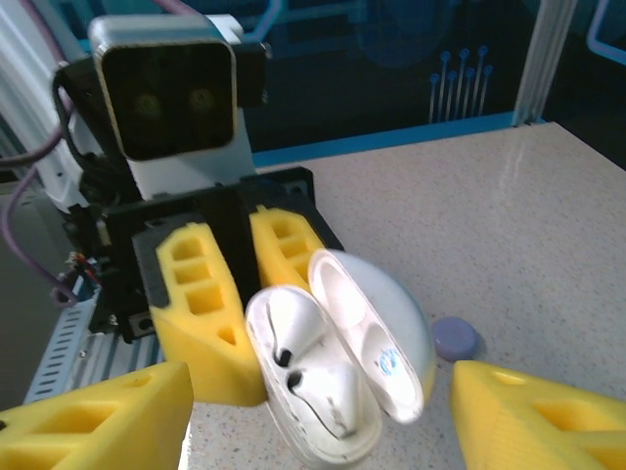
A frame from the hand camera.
(1) my fingertips and the open case at pixel (328,416): how far apart (mm)? A rough figure will do. Write numbers in words.
Solution: nine millimetres
